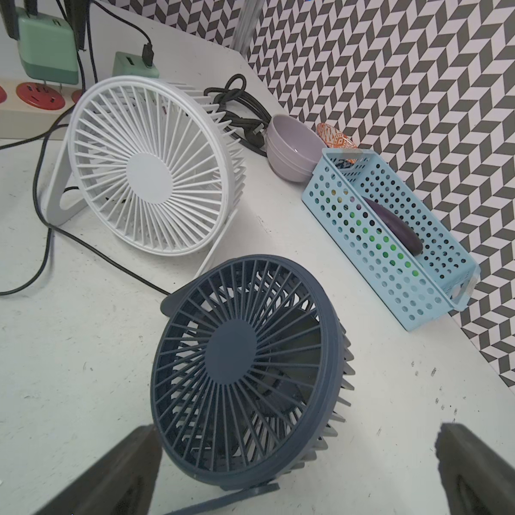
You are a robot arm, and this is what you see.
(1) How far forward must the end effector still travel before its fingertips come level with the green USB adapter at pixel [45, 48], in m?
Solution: The green USB adapter at pixel [45, 48] is 0.256 m ahead.
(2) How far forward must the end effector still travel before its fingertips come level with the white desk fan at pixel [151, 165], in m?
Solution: The white desk fan at pixel [151, 165] is 0.171 m ahead.
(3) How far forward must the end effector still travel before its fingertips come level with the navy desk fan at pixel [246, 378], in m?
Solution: The navy desk fan at pixel [246, 378] is 0.050 m ahead.
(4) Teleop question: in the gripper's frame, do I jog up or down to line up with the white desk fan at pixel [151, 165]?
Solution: To aim directly at the white desk fan at pixel [151, 165], the end effector must shift, in its own frame, up.
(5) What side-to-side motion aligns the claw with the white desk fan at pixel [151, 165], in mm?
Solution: Around 104 mm left.
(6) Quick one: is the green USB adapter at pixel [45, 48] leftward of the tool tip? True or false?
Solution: true
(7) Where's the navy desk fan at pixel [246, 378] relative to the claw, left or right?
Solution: Left, judging by the image.
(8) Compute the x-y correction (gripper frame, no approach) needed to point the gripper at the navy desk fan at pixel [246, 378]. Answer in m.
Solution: The in-plane displacement from the gripper axis to the navy desk fan at pixel [246, 378] amounts to 0.021 m left and 0.030 m down.
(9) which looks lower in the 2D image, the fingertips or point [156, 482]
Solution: In the 2D image, point [156, 482] appears lower than the fingertips.
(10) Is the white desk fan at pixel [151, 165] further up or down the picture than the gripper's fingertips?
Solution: In the picture, the white desk fan at pixel [151, 165] appears further up.
